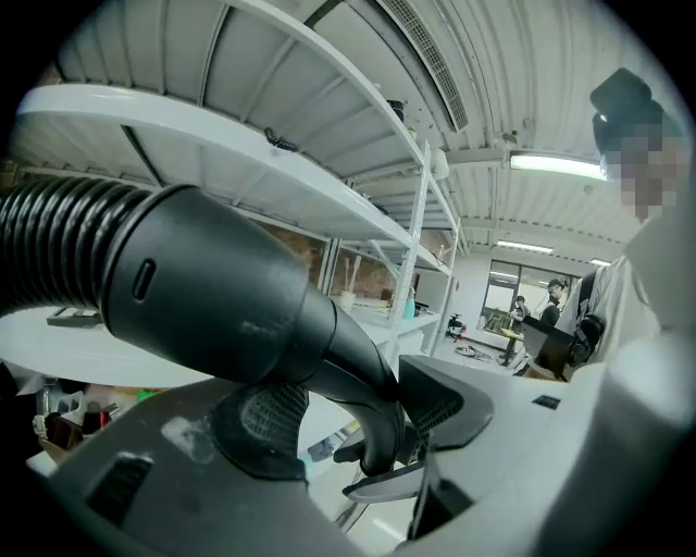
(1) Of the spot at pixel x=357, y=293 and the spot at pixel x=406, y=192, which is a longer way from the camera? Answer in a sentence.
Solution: Checking the spot at pixel x=357, y=293 against the spot at pixel x=406, y=192, the farther from the camera turns out to be the spot at pixel x=357, y=293.
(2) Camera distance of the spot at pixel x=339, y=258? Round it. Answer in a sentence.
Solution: The distance from the camera to the spot at pixel x=339, y=258 is 50 in.
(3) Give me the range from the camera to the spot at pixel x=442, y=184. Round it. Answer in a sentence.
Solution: Seen from the camera, the spot at pixel x=442, y=184 lies at a depth of 64 in.
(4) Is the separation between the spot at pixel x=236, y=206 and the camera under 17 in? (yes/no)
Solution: No.
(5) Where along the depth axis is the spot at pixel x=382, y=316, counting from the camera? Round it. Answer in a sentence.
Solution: The spot at pixel x=382, y=316 lies at roughly 34 in from the camera.
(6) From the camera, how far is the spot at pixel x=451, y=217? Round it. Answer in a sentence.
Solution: The z-distance from the camera to the spot at pixel x=451, y=217 is 47 in.
